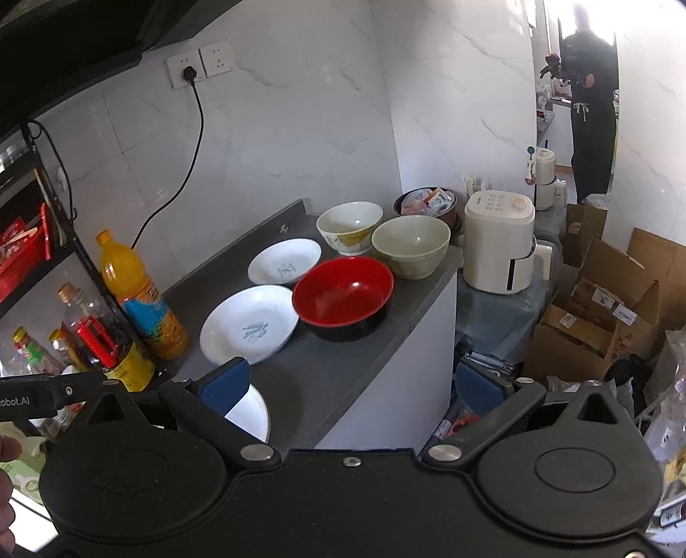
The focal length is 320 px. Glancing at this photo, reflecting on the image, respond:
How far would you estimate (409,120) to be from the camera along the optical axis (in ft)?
3.70

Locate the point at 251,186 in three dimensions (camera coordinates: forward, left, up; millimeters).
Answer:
(797, 270, 260)

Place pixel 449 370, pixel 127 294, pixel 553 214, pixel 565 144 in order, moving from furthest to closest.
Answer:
1. pixel 565 144
2. pixel 553 214
3. pixel 449 370
4. pixel 127 294

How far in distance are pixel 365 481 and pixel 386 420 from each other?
0.63 metres

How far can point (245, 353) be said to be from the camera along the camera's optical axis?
54.6 centimetres

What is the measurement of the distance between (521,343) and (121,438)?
1026 mm

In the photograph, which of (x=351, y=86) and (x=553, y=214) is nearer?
(x=351, y=86)

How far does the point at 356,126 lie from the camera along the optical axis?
3.395ft

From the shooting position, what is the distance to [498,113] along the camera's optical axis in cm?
89.5

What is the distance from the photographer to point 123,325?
0.43 meters

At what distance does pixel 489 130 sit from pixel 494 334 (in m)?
0.69

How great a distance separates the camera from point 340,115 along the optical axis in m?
0.96

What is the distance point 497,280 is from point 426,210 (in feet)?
1.21

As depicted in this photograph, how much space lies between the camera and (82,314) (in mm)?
390

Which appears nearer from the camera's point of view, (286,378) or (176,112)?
(286,378)

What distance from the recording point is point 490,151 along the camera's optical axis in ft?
3.29

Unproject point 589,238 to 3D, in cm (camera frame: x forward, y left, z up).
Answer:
(101.4, -94.4, 18.3)
